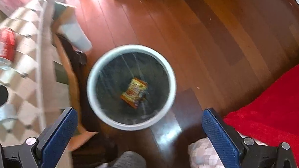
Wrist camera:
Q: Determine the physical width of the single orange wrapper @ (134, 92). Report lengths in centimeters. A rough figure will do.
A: 8
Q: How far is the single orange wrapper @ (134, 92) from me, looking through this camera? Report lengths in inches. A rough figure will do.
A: 25
